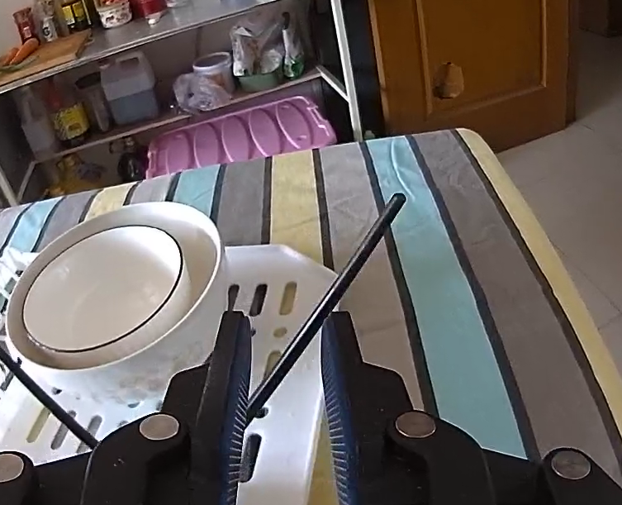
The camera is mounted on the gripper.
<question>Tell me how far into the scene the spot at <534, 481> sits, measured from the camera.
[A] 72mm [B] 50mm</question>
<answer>A</answer>
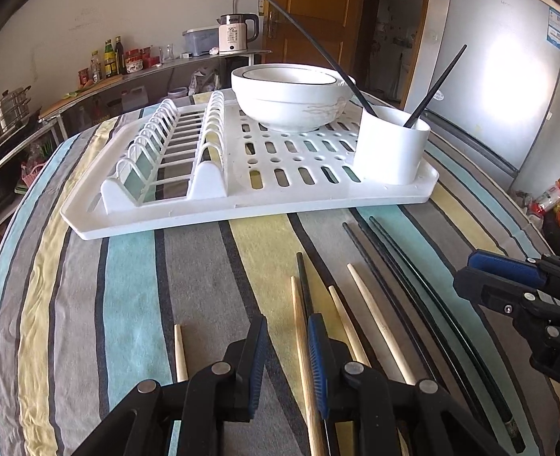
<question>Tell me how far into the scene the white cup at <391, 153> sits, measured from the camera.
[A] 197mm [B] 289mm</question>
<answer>A</answer>
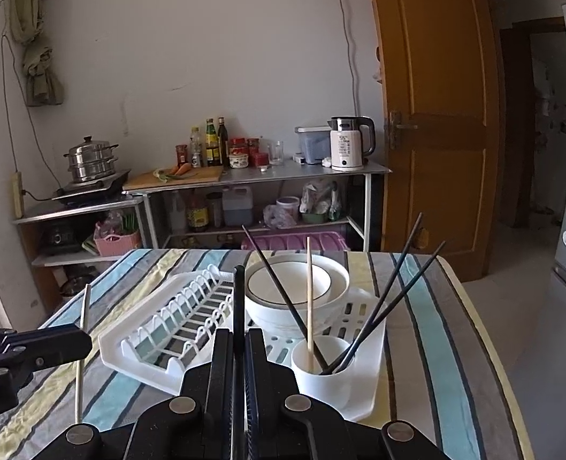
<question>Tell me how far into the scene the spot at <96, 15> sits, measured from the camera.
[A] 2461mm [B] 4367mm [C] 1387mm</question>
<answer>C</answer>
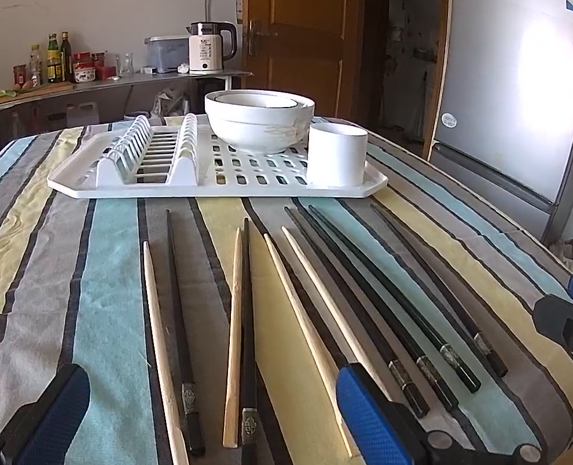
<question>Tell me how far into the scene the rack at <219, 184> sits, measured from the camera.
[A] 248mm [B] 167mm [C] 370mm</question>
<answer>C</answer>
